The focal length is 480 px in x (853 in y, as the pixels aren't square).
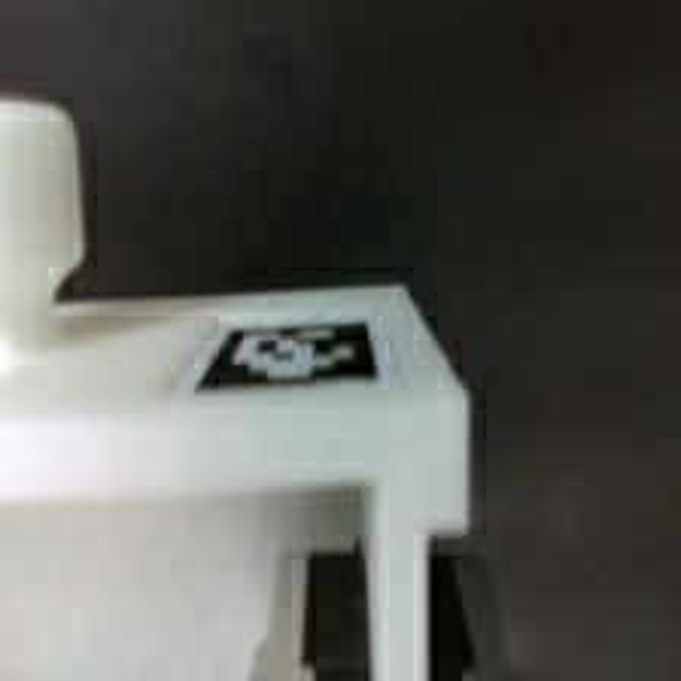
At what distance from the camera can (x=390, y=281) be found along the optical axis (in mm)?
131

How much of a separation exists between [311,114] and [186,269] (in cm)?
4.2

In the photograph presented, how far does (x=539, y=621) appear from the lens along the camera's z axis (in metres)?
0.146

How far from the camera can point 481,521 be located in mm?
142

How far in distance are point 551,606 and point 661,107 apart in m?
0.084

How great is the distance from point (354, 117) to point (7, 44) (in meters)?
0.090

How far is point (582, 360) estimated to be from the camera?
0.134m

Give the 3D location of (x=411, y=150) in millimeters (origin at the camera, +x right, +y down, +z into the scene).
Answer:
(17, -27, 126)

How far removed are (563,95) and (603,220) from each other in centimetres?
2.2

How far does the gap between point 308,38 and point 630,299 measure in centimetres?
9.5

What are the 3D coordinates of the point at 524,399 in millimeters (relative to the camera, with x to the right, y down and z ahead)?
(51, 10, 136)

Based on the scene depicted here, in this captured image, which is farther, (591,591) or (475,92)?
(591,591)

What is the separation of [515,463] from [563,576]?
0.026 metres

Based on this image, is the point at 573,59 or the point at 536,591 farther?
the point at 536,591

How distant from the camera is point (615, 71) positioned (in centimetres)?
12.3

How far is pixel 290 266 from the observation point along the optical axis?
131 mm

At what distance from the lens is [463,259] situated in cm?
13.0

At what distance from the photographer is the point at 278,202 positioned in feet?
0.421

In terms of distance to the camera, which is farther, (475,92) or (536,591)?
(536,591)

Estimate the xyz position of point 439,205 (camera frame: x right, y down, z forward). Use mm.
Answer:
(25, -19, 128)

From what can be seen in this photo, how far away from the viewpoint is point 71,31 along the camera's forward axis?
0.123m
